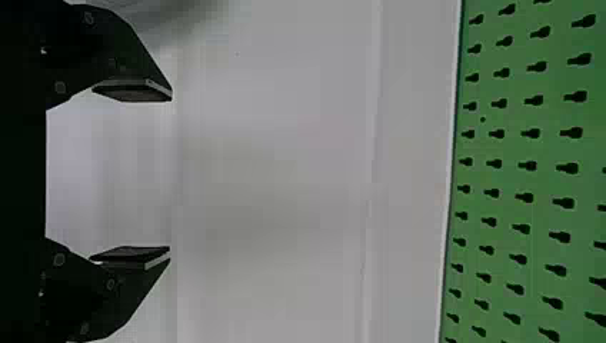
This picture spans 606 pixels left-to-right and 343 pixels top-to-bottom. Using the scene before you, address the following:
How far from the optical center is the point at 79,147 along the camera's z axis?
11.36 inches

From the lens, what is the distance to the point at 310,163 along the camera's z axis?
16.80 inches

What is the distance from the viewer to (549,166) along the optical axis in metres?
0.473

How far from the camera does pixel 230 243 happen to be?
0.378 metres

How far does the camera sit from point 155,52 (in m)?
0.312

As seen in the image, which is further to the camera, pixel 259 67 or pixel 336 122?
pixel 336 122

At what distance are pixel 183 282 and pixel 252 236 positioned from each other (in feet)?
0.309

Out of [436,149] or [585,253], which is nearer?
[585,253]

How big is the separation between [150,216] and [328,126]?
25.1 centimetres

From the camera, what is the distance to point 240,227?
1.258 feet

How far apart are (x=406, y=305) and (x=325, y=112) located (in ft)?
1.309

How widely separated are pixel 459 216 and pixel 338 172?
0.309 metres

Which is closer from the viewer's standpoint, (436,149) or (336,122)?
(336,122)

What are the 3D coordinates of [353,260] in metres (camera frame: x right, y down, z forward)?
(0.078, 0.138, 0.491)

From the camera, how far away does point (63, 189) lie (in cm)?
28.6

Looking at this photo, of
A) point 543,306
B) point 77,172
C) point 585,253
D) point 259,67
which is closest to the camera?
point 77,172

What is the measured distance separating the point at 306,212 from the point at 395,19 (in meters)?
0.336

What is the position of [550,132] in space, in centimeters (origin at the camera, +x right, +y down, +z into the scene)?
(38.0, -6.5, 47.1)

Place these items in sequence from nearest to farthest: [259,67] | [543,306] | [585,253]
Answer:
[259,67]
[585,253]
[543,306]

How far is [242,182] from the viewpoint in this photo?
0.377 meters

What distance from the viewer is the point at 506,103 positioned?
52.3cm

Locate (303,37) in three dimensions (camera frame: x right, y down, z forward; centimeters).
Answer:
(-0.1, -17.7, 39.8)

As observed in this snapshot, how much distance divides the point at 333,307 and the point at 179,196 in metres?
0.296
